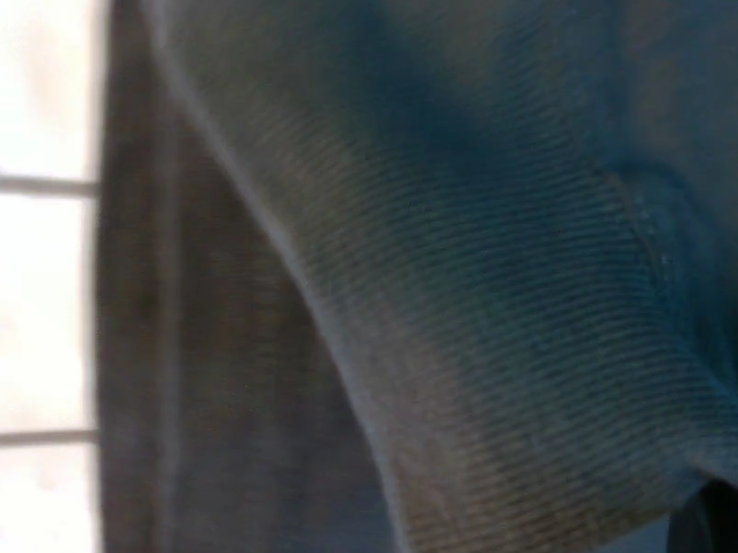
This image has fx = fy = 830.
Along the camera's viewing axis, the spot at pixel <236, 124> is 0.110 m out.
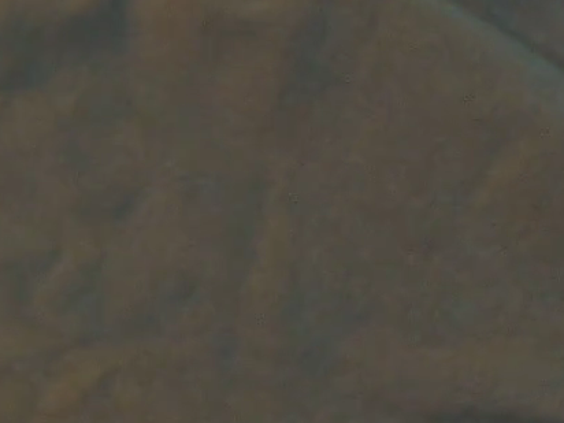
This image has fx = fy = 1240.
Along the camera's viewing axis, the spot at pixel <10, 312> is 0.282 m out.
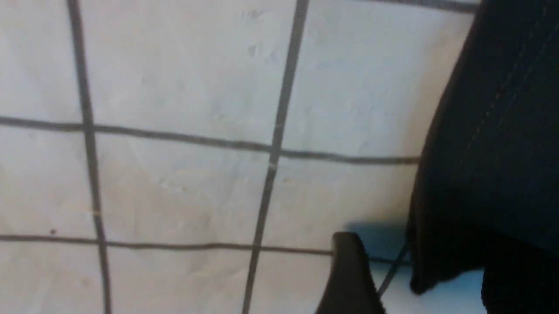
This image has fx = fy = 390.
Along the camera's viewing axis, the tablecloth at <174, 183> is 0.112 m out.
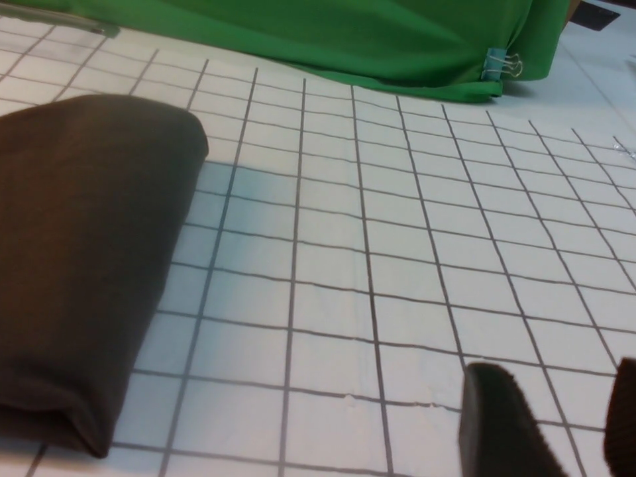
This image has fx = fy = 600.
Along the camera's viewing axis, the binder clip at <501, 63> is 0.623 m out.
